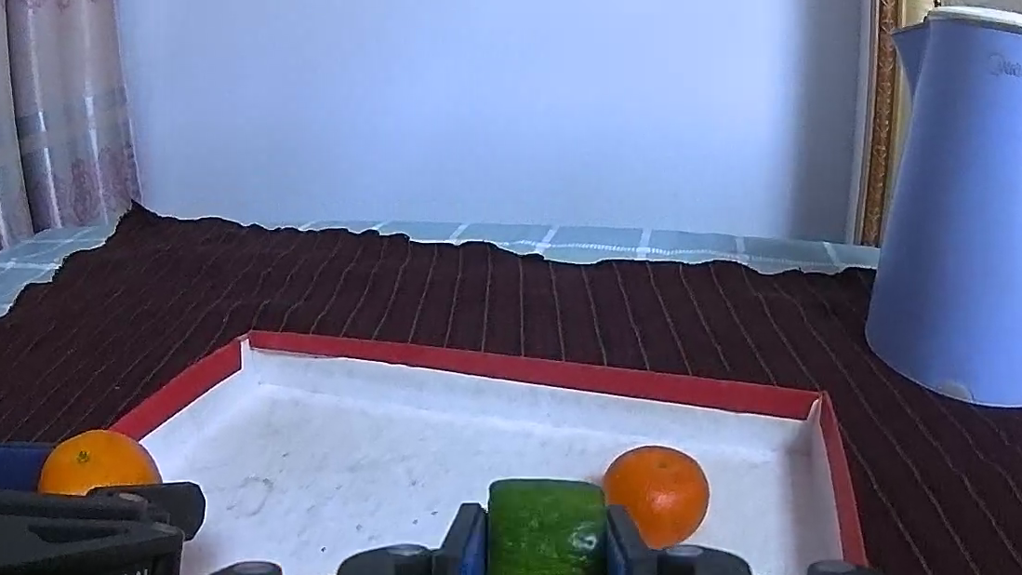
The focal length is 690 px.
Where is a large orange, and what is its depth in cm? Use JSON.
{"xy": [659, 484], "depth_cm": 24.9}
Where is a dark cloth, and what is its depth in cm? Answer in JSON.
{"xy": [990, 509], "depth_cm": 26.6}
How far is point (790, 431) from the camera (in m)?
0.31
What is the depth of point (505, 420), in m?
0.34
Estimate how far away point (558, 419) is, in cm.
33.5
